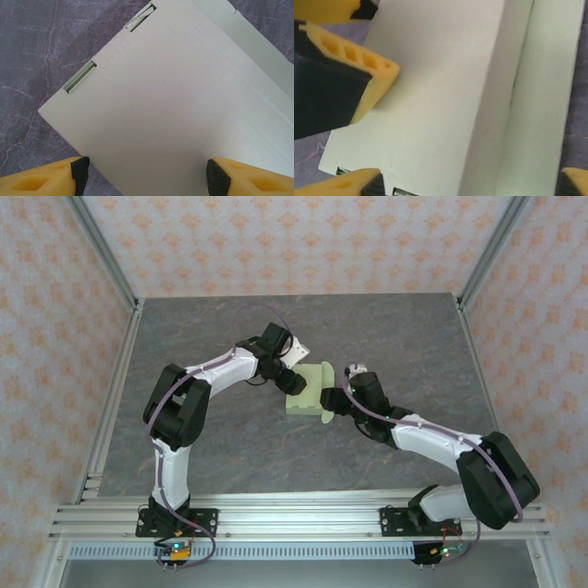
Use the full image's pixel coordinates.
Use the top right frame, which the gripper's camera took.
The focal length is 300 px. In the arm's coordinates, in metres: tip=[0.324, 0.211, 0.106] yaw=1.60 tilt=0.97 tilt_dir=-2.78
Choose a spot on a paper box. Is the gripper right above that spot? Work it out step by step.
Paper box: pixel (444, 78)
Going straight down, the gripper lands at: (539, 192)
Error right in the picture ~ -0.039 m
Error up in the picture ~ 0.061 m
Picture right, in the arm's axes = (cos(yaw), sin(yaw)) = (cos(1.60), sin(1.60)) = (-0.029, 1.000)
Picture up, in the arm's axes = (-sin(yaw), cos(yaw)) = (-1.000, -0.029)
Move = error right * picture right + error up * picture up = -0.039 * (-0.029, 1.000) + 0.061 * (-1.000, -0.029) = (-0.060, -0.041) m
New position = tip + move = (0.324, 0.211) + (-0.060, -0.041) = (0.264, 0.170) m
Distance to move = sqrt((-0.060)**2 + (-0.041)**2) = 0.073 m
Lined up (within 0.02 m)? 0.073 >= 0.02, so no
